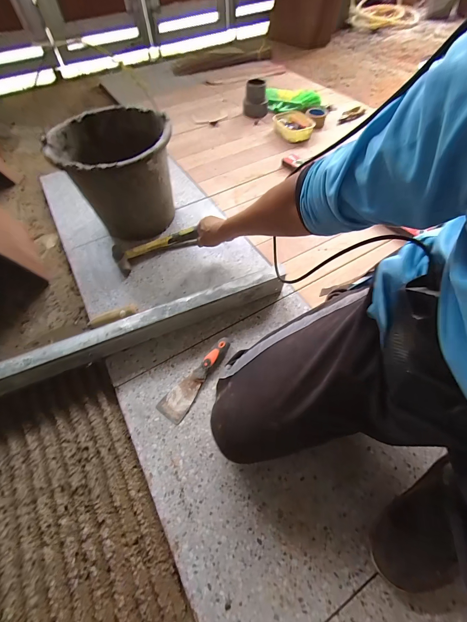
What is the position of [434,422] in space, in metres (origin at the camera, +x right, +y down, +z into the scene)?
(0.222, 0.123, 0.294)

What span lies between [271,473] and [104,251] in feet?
2.477

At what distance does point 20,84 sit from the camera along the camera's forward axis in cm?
173.2

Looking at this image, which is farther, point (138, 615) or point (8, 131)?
point (8, 131)

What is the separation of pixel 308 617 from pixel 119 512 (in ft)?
1.106

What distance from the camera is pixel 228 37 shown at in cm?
208.7

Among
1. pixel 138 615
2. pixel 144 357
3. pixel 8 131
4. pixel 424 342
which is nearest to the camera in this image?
pixel 424 342

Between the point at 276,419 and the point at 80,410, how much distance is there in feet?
1.432

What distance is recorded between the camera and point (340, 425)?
1.218ft

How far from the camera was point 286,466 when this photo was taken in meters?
0.496

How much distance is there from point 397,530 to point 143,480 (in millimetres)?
427

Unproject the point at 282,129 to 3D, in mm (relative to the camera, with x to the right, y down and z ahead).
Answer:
(209, -780, 1148)

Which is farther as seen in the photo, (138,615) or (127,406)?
(127,406)

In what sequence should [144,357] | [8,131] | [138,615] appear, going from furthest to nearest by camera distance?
[8,131]
[144,357]
[138,615]

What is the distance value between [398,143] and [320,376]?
0.880 ft

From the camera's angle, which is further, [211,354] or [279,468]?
[211,354]

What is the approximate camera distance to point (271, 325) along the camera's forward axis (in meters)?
0.666

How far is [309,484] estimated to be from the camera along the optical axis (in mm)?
480

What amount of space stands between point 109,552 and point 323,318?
523 mm

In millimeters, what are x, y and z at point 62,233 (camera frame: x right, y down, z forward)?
(-570, -258, 890)

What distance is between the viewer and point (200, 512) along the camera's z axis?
0.464 m

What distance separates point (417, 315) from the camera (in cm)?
29.0

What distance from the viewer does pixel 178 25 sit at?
6.123 feet
